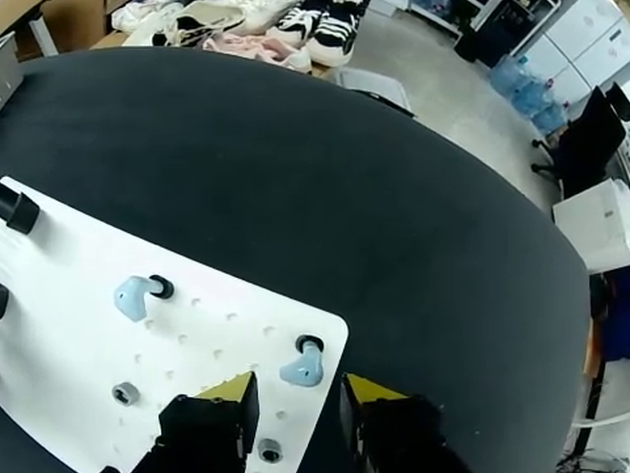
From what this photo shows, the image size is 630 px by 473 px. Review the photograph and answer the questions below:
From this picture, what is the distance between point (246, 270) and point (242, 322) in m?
0.030

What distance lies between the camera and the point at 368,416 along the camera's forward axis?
0.243 ft

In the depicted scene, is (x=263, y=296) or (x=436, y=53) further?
(x=436, y=53)

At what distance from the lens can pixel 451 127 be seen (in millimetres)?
1421

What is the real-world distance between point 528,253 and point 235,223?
262 millimetres

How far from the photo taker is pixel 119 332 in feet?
0.365

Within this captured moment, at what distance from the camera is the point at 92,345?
104 millimetres

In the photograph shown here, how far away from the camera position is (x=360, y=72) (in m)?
1.323

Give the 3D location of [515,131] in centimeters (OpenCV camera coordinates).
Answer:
(162.4, -91.0, 170.1)

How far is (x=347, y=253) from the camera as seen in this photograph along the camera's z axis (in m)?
0.163

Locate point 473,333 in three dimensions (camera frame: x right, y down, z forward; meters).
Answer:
(0.117, 0.067, 0.169)

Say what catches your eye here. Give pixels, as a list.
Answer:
- board (58, 334)

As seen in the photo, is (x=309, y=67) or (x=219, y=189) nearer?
(x=219, y=189)

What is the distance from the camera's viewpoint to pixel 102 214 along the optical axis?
135mm

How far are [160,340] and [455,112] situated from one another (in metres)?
1.908

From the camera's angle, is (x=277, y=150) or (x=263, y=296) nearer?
(x=263, y=296)

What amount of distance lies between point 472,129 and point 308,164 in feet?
5.893

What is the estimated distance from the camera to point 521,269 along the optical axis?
0.203 meters
